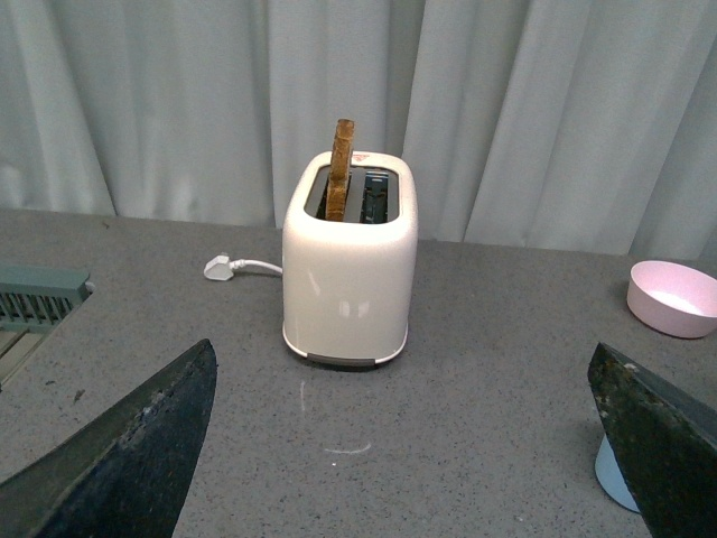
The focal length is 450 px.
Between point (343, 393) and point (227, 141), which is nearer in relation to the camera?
point (343, 393)

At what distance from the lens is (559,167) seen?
25.62 inches

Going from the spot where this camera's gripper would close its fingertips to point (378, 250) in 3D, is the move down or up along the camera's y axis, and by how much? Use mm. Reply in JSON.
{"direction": "up", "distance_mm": 41}

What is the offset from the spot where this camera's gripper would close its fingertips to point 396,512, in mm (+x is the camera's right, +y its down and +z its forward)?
(20, 170, 252)

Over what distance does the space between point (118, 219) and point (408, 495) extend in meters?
0.64

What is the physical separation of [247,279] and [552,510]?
0.43 m

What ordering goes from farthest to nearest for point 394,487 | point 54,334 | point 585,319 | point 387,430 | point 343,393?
1. point 585,319
2. point 54,334
3. point 343,393
4. point 387,430
5. point 394,487

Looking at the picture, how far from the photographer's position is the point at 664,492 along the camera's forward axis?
0.08 metres

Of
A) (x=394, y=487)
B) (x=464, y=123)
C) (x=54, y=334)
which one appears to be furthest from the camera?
(x=464, y=123)

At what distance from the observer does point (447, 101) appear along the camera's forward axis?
59.9 centimetres

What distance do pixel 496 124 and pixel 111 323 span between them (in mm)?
554

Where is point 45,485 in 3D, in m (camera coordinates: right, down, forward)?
(-0.042, 0.028, 0.059)

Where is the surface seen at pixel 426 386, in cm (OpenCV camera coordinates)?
(7.1, 11.5, 46.5)

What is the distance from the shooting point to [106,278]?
0.60m

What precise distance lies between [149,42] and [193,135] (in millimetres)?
130

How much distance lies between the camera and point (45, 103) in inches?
25.10

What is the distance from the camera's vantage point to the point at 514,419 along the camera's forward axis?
436 mm

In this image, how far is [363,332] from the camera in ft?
1.44

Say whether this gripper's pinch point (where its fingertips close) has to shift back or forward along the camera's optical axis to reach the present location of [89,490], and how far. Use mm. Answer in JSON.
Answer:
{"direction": "back", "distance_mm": 42}

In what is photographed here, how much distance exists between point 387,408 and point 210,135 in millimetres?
471

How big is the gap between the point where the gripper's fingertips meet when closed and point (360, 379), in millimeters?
376

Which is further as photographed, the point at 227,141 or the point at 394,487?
the point at 227,141

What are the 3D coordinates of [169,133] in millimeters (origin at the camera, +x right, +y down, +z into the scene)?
(-286, -216, 677)

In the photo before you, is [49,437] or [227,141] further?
[227,141]

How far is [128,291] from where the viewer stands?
57.4 cm

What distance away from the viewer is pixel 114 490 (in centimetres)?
6.4

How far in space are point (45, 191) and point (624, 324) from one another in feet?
2.94
